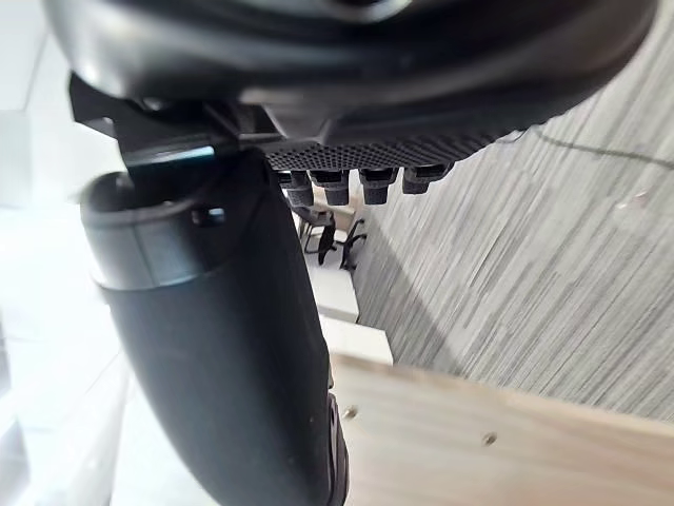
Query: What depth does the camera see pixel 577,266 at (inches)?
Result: 33.4
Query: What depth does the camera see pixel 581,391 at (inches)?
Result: 29.5
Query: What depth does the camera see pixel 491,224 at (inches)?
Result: 49.1
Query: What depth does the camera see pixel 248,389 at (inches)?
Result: 2.3
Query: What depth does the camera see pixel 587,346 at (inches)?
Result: 30.2
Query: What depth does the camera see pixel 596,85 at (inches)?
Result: 2.0
